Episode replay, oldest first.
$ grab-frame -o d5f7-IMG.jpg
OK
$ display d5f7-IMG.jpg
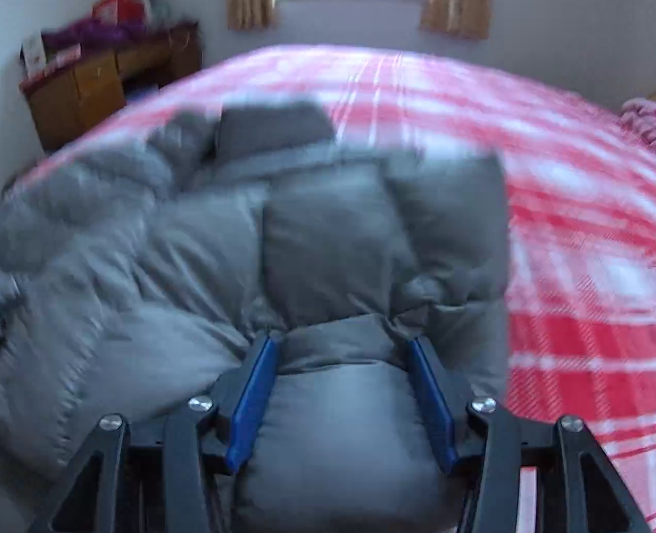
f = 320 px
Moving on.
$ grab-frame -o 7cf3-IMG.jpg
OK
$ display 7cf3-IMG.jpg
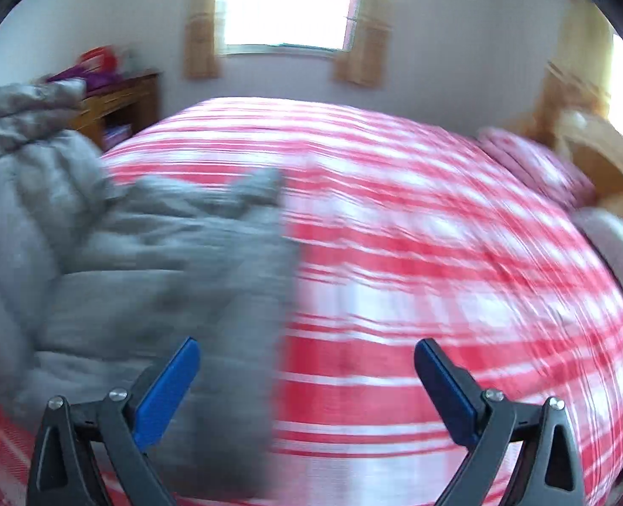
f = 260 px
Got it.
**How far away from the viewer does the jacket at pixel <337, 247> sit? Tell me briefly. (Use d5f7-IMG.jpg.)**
151 mm, roughly.

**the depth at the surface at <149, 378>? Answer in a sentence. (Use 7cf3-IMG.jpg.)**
The depth is 70 mm.

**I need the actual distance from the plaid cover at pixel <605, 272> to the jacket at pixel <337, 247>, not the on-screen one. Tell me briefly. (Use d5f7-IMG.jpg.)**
Approximately 227 mm.

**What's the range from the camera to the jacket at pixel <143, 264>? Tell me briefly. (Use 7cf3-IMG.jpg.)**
Approximately 205 mm.

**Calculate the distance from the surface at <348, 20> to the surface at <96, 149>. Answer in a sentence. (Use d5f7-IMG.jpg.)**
My estimate is 1942 mm.

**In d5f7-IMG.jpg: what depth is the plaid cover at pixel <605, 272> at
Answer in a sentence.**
That's 187 mm.

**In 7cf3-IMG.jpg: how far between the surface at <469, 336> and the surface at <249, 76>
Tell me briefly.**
2336 mm

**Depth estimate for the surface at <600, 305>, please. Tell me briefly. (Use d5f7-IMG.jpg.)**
Roughly 165 mm.

